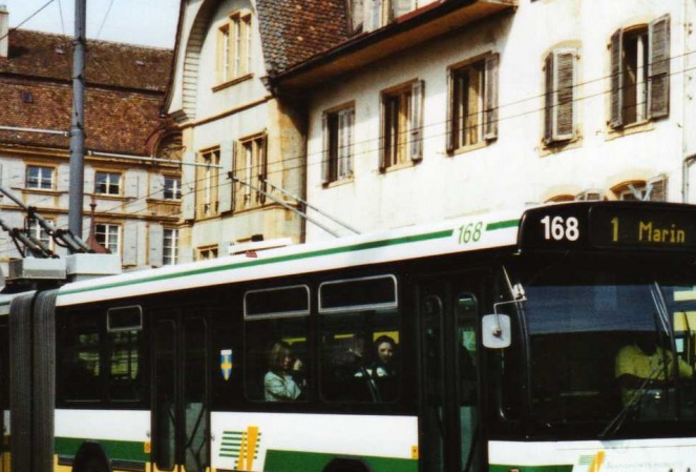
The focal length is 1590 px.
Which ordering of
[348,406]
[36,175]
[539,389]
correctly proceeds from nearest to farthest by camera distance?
[539,389] → [348,406] → [36,175]

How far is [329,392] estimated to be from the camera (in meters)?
12.0

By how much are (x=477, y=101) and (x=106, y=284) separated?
15.4 meters

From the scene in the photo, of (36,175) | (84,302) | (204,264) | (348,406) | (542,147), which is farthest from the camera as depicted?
(36,175)

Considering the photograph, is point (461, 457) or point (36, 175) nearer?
point (461, 457)

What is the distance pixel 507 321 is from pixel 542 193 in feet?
61.2

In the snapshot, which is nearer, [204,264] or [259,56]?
[204,264]

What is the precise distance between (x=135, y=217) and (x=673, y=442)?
6563cm

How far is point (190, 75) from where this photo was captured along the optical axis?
40.6 meters

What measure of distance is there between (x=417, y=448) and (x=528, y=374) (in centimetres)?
135

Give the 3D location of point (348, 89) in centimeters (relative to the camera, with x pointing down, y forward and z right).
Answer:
(-321, 3503, 0)

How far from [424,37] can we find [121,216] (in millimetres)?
44013

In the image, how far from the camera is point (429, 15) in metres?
30.6

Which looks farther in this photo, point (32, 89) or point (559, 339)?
point (32, 89)

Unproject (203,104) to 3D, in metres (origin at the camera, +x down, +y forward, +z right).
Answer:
(-3.30, 40.13, -3.64)

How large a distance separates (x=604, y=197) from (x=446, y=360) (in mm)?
16635

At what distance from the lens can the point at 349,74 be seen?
34967mm

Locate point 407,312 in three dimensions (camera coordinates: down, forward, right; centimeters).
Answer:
(53, 1107, 42)

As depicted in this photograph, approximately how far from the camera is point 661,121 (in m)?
25.6

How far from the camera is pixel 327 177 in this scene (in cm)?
3577

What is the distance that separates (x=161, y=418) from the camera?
14.8 meters

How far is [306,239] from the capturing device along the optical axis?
119 feet

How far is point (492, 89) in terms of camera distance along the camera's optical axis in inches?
1179
